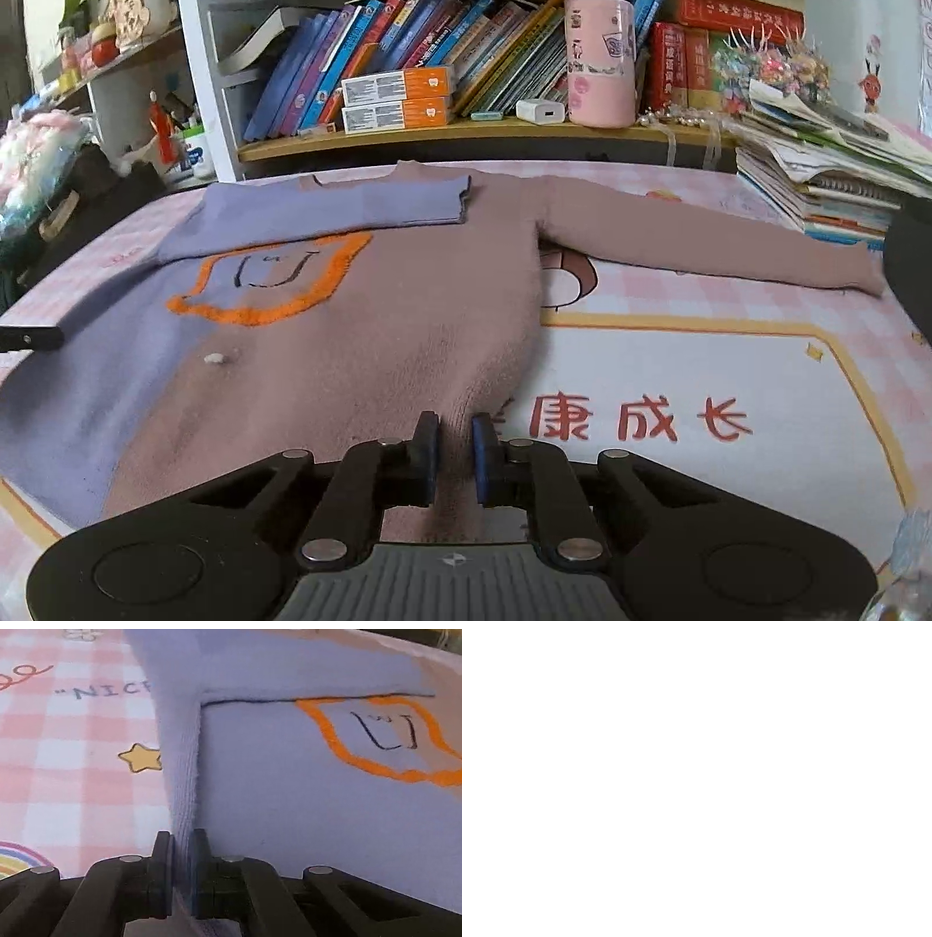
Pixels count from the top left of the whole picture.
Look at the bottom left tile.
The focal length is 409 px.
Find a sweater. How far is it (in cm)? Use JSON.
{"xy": [183, 779], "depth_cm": 20.7}
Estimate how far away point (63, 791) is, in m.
0.201
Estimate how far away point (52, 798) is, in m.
0.195
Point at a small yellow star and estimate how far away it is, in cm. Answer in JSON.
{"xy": [139, 759], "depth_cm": 23.2}
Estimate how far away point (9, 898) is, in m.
0.080
